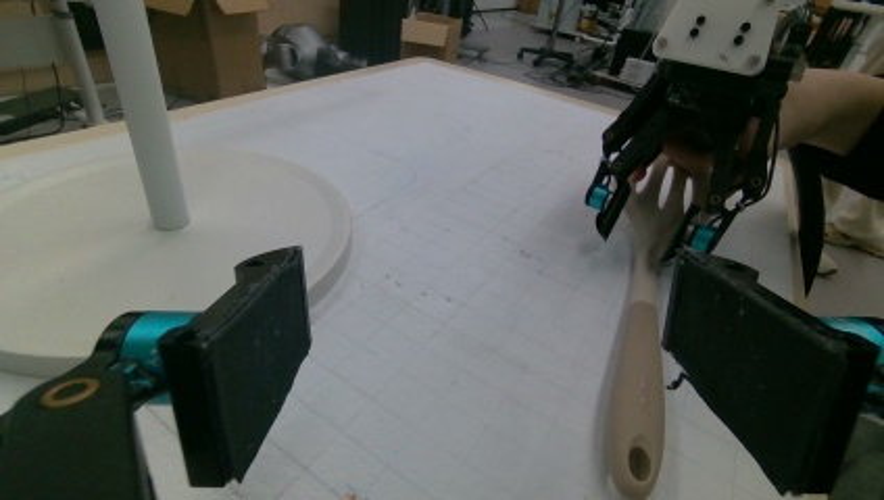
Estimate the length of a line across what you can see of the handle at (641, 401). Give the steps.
Actual size ≈ 2.2 cm
Edge pixels: (609, 401), (661, 401)
Size in the image = 661 - 609 = 52 px
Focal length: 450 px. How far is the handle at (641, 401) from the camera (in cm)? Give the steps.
Distance from the camera = focal length × actual size / size in the image = 450 × 2.2 / 52 = 19.0 cm
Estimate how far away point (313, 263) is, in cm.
25.2
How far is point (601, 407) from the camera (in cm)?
20.9
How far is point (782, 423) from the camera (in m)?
0.069
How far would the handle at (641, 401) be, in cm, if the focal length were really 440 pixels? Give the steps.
Distance from the camera = focal length × actual size / size in the image = 440 × 2.2 / 52 = 18.6 cm
